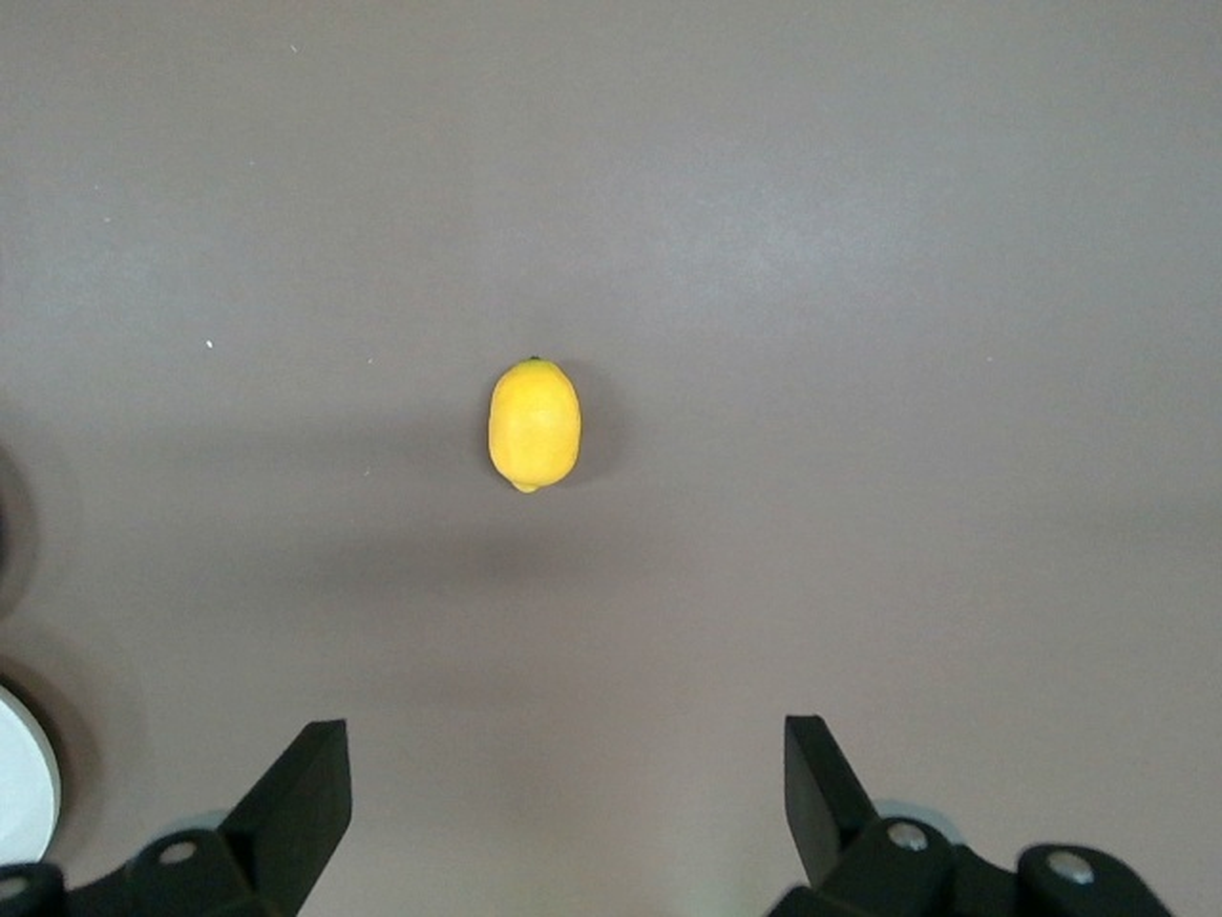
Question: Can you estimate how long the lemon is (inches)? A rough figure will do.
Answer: 3

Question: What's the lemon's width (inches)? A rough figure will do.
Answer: 2

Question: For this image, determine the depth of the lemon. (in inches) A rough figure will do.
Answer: 19

